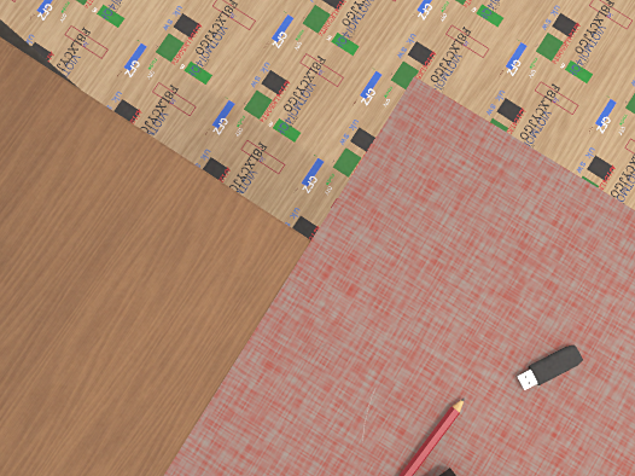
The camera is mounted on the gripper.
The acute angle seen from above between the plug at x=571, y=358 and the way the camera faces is 67 degrees.
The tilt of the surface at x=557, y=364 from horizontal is 1 degree.
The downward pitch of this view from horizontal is 84 degrees.
